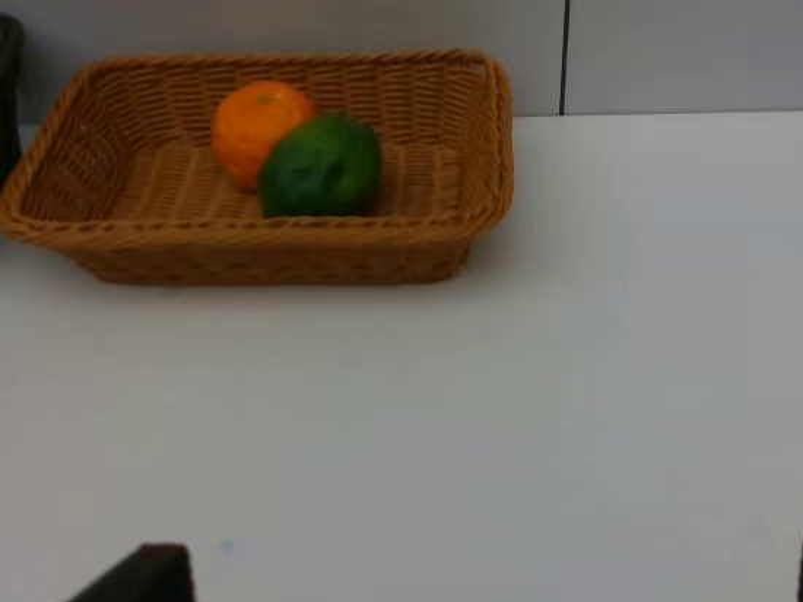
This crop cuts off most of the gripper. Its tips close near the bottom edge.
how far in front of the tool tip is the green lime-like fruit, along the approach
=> Around 16.8 inches forward.
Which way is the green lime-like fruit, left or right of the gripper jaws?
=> Left.
